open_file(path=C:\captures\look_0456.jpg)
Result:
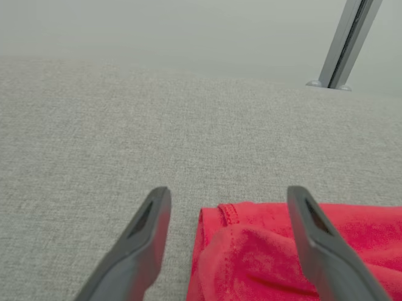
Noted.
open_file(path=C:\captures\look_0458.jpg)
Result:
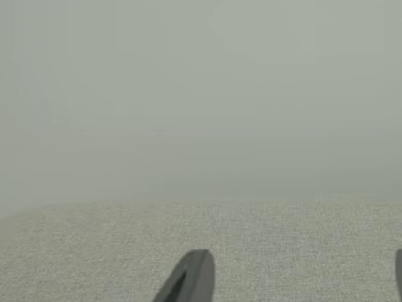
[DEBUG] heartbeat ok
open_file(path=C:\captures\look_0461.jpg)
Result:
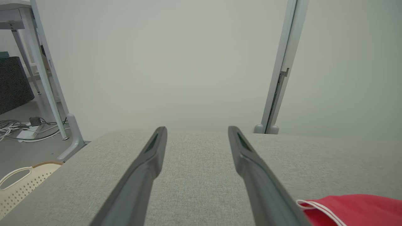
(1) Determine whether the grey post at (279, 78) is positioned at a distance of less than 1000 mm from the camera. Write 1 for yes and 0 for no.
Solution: 1
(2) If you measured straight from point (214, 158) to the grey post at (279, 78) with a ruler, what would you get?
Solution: 541 mm
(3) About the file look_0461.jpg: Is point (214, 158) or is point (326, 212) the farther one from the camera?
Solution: point (214, 158)
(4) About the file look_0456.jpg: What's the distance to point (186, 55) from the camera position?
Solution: 682 mm
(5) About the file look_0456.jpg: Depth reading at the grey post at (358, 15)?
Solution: 608 mm
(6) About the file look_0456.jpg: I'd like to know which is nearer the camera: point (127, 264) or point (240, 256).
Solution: point (127, 264)
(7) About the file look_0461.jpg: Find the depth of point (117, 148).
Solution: 349 mm
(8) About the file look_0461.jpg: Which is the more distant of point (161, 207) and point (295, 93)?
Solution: point (295, 93)
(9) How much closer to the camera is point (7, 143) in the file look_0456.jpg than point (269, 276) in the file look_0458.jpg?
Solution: 101 mm
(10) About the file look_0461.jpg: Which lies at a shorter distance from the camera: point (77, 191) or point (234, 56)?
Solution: point (77, 191)
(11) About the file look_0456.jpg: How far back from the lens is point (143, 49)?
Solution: 686 mm
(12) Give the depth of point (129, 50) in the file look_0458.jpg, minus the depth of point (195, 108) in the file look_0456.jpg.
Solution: 498 mm
